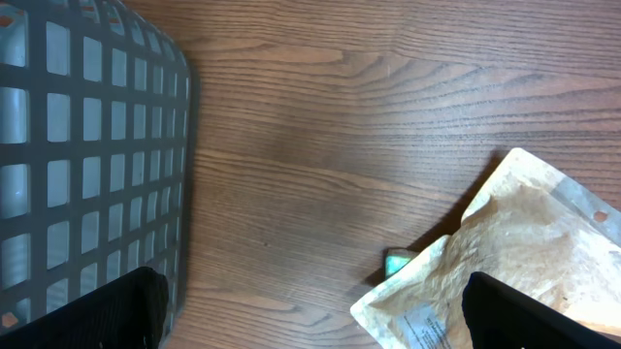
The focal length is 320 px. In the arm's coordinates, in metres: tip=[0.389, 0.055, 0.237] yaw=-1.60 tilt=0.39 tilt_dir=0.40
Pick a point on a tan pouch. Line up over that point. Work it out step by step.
Tan pouch: at (529, 262)
Where the gripper would land: (350, 185)
Gap right in the image ≈ 0.135 m
Gap up in the image ≈ -0.040 m
Image right, in the arm's axes = (cos(yaw), sin(yaw)) = (cos(-1.60), sin(-1.60)) = (-0.029, -1.000)
Image up, in the arm's axes = (-sin(yaw), cos(yaw)) = (1.000, -0.029)
Move = gap right × image right + gap up × image up = 0.135 × (-0.029, -1.000) + (-0.040) × (1.000, -0.029) = (-0.044, -0.134) m
New position = tip + move = (0.389, 0.055) + (-0.044, -0.134) = (0.345, -0.079) m
Length of the move = √((-0.044)² + (-0.134)²) = 0.141 m
Lined up already (within 0.02 m)? 0.141 ≥ 0.02, so no
